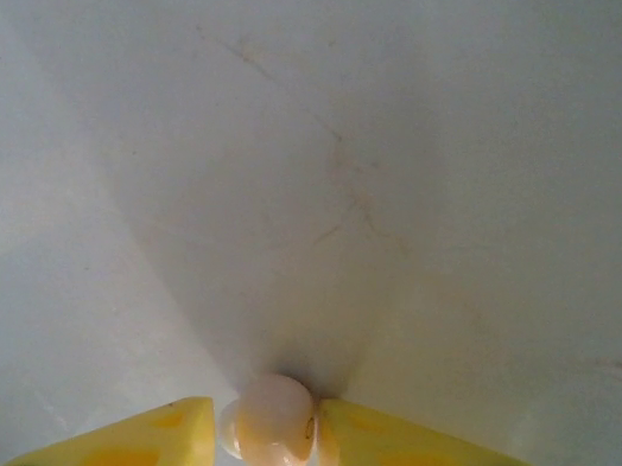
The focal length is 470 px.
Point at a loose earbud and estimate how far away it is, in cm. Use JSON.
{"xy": [268, 426], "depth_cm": 8.2}
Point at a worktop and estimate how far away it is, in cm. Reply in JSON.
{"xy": [359, 146], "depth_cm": 6.2}
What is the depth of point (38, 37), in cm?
8.3
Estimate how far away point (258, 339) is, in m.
0.09
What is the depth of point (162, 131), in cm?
7.9
